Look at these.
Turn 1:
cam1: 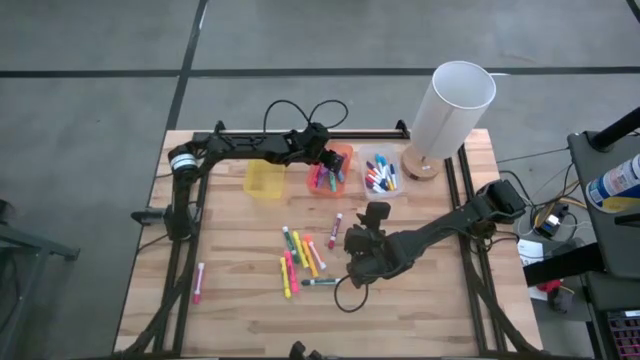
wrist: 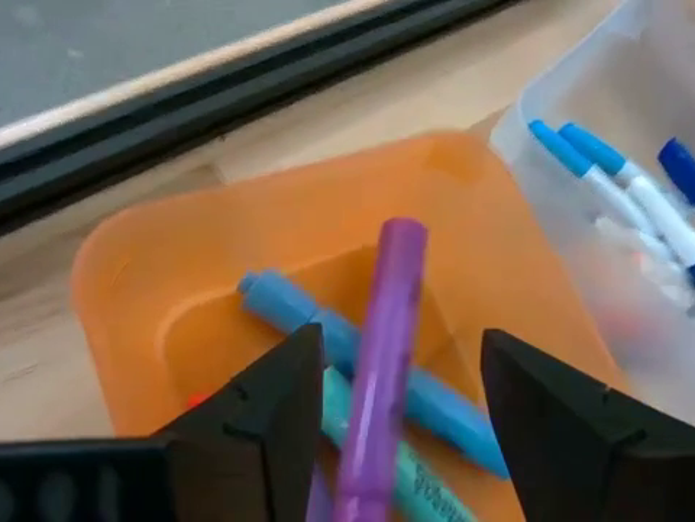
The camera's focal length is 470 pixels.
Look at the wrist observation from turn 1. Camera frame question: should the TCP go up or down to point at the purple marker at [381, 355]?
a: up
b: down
b
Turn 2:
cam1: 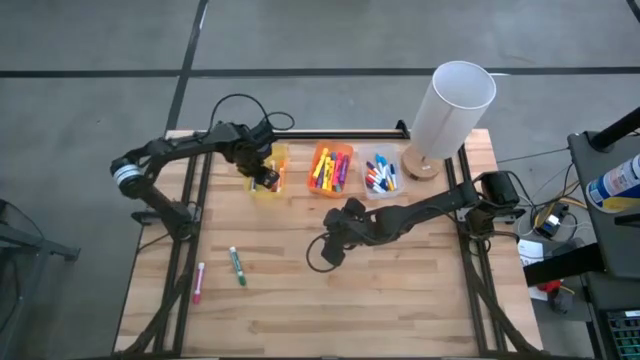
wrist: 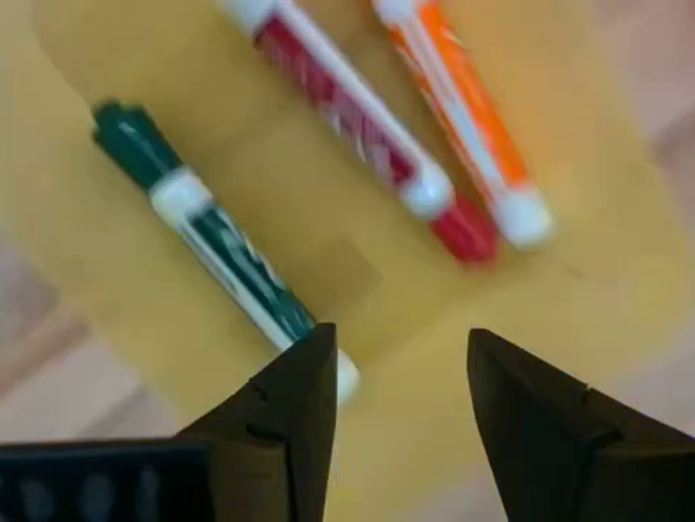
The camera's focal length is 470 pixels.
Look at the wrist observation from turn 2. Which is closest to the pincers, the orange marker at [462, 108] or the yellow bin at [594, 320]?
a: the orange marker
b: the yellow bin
a
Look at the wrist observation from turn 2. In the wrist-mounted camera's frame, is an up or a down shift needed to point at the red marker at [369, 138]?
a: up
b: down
a
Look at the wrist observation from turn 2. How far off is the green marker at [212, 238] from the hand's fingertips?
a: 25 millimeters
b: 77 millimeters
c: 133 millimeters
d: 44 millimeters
b
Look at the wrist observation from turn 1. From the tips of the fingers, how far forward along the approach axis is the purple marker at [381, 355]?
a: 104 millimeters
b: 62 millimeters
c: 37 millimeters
c
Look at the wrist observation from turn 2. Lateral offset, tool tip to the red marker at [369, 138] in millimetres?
9 millimeters left
